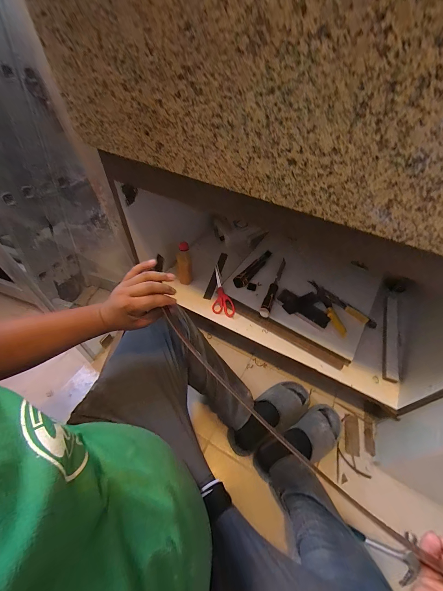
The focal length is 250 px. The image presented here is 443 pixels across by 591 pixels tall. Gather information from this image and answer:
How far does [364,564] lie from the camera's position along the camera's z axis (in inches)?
17.32

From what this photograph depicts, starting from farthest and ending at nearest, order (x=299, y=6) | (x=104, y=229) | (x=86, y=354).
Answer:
1. (x=86, y=354)
2. (x=104, y=229)
3. (x=299, y=6)

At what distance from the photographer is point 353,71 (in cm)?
26.3

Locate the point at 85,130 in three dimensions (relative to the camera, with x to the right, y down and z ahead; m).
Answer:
(-0.290, -0.352, 0.538)

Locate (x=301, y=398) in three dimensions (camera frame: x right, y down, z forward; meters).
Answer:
(0.256, 0.329, 0.802)

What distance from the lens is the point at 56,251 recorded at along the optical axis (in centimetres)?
103.7

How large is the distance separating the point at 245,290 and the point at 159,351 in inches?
16.30

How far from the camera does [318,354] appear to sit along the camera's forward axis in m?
0.777

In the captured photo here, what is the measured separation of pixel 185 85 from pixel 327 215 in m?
0.276

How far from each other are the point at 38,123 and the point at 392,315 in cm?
136.8

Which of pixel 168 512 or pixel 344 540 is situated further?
pixel 344 540

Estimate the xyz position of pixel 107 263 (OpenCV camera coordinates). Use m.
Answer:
(-0.504, -0.143, 1.119)

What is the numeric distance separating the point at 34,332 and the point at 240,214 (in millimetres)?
834

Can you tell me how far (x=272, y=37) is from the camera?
0.277 metres

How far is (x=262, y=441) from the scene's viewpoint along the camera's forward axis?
0.708 meters

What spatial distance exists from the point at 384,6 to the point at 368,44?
25mm

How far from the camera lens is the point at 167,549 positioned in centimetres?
25.1

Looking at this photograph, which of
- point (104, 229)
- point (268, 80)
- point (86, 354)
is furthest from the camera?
point (86, 354)

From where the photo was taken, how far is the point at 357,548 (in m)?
0.465

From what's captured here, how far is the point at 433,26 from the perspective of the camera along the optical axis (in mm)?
219

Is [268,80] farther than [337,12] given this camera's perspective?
Yes

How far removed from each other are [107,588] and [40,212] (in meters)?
1.021

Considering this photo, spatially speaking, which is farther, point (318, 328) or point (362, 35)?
point (318, 328)
